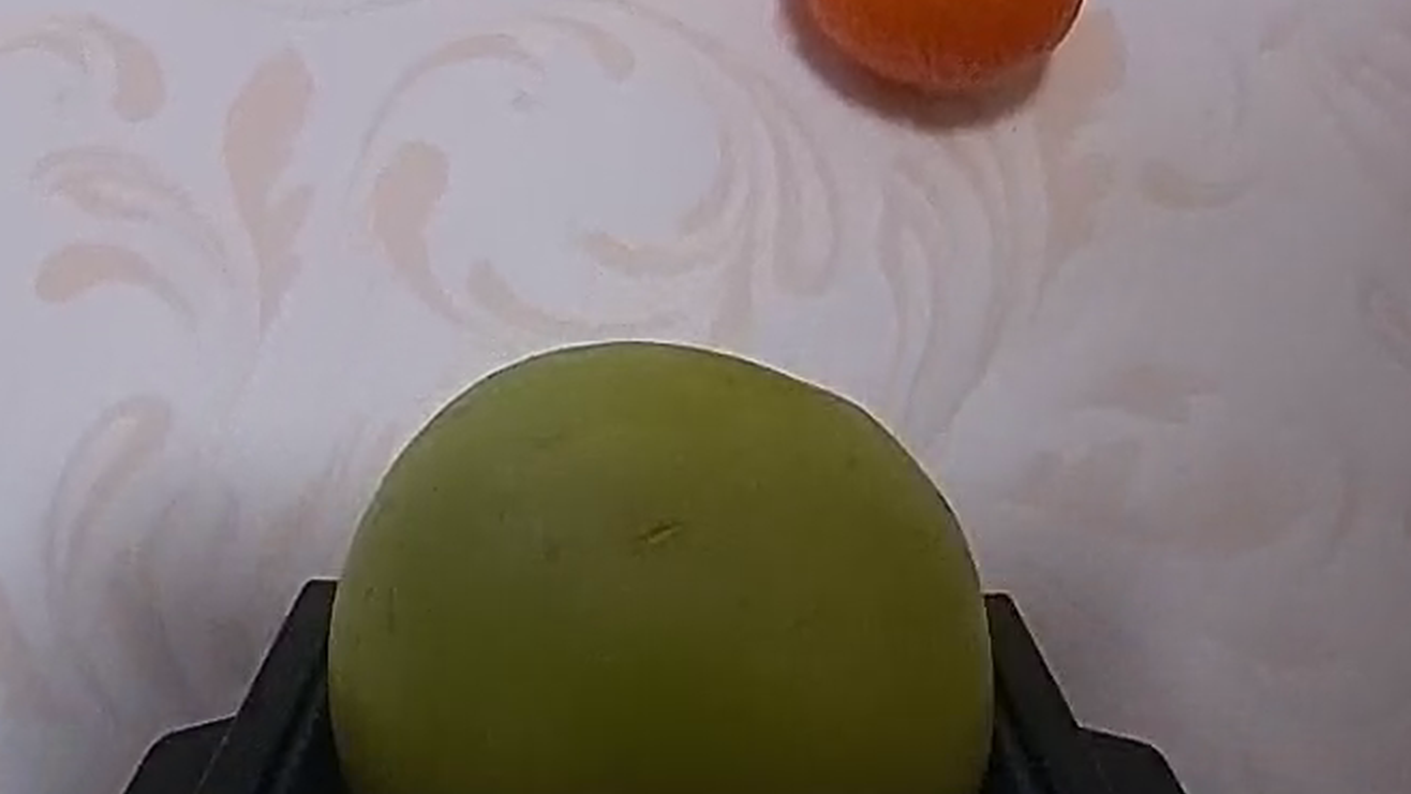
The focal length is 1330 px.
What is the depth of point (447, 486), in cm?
9.0
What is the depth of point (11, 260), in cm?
13.6
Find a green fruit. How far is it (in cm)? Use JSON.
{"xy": [652, 649], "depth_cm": 8.2}
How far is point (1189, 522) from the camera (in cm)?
14.2
